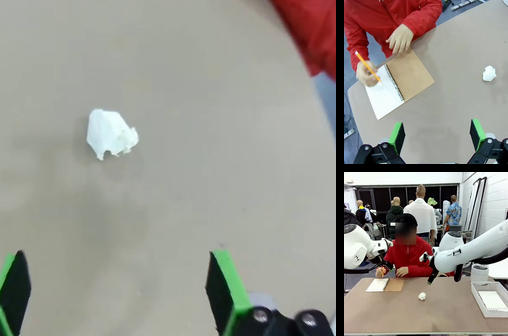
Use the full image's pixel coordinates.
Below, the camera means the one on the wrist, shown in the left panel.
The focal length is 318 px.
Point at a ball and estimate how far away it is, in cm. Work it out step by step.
Location: (110, 134)
Opposite edges: (88, 117), (127, 153)
Size in pixels = √((127 − 88)² + (153 − 117)²) = 53 px
True size ≈ 5.5 cm
Depth = focal length × true size ÷ size in pixels = 318 × 5.5 ÷ 53 = 33.0 cm
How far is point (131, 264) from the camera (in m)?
0.338
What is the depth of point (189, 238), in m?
0.353
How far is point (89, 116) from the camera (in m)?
0.335
